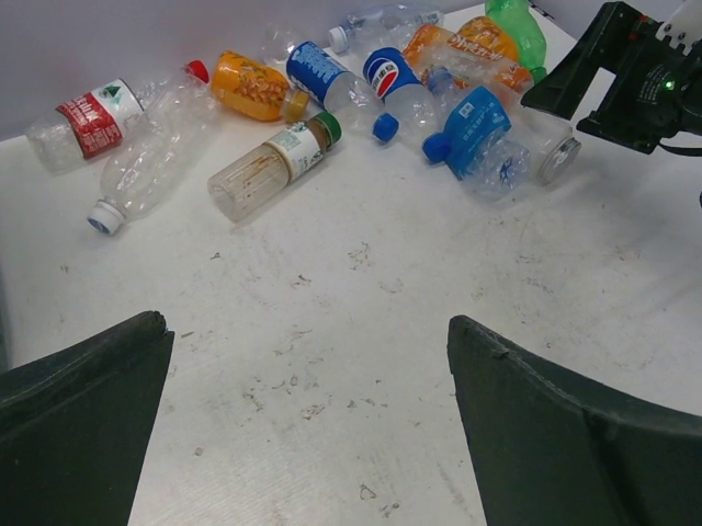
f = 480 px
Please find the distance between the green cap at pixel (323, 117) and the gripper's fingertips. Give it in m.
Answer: 0.446 m
